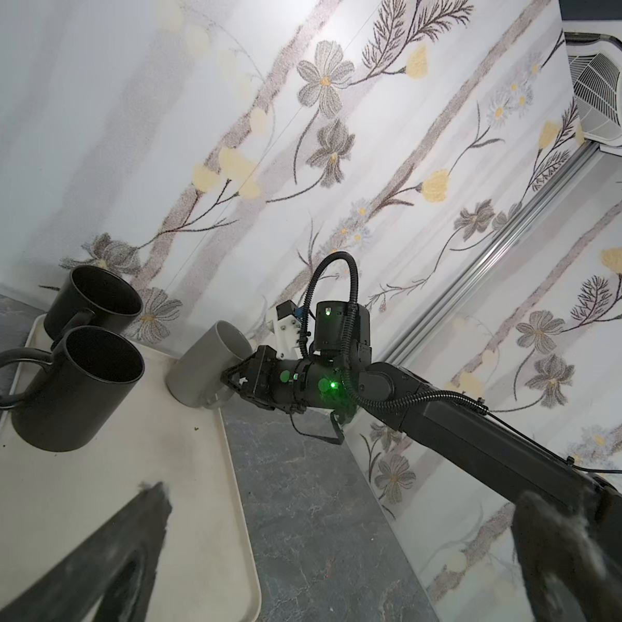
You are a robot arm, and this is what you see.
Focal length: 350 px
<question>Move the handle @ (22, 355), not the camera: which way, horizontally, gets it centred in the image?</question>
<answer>right</answer>
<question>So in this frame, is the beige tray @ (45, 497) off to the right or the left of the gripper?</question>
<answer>left</answer>
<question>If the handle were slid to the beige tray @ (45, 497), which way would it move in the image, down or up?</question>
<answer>down</answer>
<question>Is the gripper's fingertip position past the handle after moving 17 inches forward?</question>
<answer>Yes.</answer>
